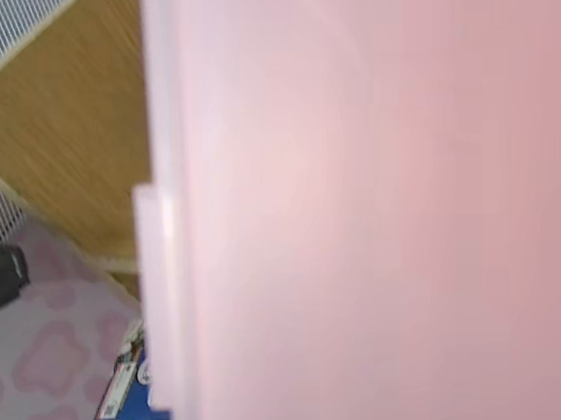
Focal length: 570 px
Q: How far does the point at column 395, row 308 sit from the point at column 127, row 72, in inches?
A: Estimated: 12.0 in.
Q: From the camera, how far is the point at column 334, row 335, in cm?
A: I'd estimate 6.1 cm.
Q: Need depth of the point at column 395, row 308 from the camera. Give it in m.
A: About 0.059 m.
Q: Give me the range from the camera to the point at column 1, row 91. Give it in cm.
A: Roughly 29.9 cm from the viewpoint.
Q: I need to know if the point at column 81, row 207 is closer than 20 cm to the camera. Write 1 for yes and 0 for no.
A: 0
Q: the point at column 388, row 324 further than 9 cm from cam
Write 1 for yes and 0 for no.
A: 0
